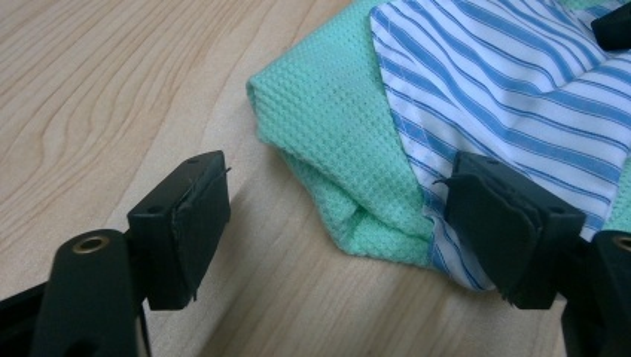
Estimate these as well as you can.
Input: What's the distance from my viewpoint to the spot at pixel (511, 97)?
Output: 103 millimetres
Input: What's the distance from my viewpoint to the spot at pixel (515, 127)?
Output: 98 millimetres
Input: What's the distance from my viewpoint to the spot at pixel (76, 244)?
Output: 62 millimetres
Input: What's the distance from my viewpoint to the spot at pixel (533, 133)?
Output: 96 millimetres
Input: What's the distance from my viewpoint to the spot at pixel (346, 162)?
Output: 86 millimetres
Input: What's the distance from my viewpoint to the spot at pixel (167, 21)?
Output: 136 millimetres
